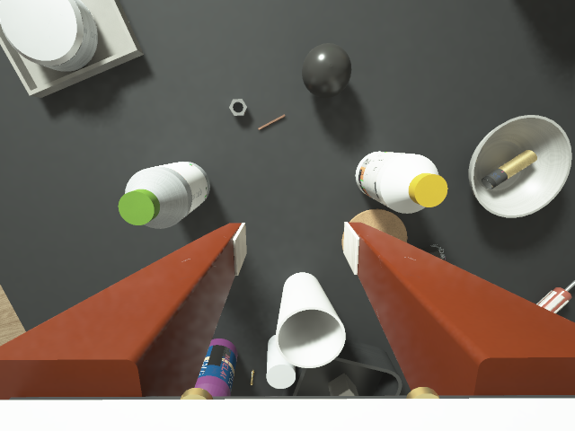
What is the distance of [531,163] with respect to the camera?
379 mm

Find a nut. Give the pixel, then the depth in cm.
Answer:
(233, 106), 36.1 cm

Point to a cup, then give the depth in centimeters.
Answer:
[307, 328], 39.1 centimeters

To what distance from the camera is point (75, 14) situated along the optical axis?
30.6 centimetres

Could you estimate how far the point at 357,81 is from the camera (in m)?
0.367

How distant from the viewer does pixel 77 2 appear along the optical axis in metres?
0.312

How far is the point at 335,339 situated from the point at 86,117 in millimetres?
410

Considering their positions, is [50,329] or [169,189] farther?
[169,189]

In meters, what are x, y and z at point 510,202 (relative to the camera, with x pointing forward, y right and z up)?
(0.393, 0.301, 0.018)

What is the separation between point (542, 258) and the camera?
0.437 meters

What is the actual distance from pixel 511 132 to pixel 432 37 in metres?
0.159

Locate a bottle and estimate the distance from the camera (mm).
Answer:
(401, 180), 282 mm

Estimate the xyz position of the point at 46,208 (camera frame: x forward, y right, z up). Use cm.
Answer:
(39.0, -32.3, 0.9)

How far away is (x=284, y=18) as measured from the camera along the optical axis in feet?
1.139

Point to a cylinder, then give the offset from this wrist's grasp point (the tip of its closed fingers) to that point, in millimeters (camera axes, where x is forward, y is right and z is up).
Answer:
[278,367], offset (229, -15, -191)

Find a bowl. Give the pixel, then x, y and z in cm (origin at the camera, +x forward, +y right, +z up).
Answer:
[534, 177], at (39.1, 33.1, 5.1)

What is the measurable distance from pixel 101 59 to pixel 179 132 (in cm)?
11.8

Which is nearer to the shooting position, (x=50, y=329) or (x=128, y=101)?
(x=50, y=329)

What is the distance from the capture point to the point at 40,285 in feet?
1.365

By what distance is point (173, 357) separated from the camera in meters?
0.064

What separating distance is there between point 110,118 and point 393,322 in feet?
1.338

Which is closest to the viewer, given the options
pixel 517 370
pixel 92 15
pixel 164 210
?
pixel 517 370
